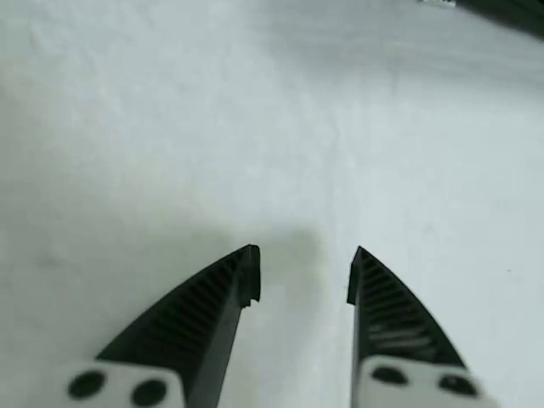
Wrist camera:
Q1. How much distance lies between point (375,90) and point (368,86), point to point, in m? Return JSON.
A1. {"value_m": 0.003}

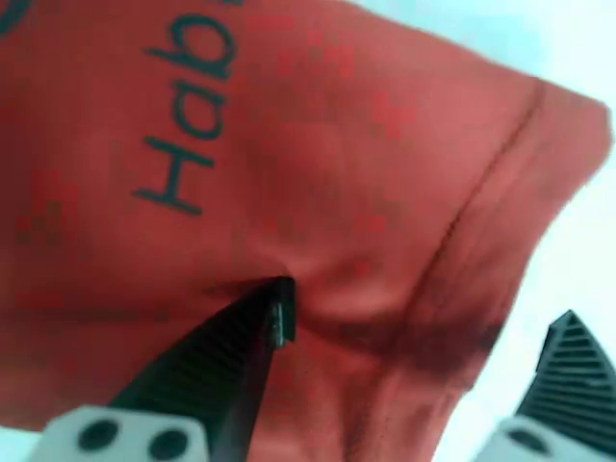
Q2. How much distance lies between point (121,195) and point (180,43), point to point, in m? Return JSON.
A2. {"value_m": 0.041}

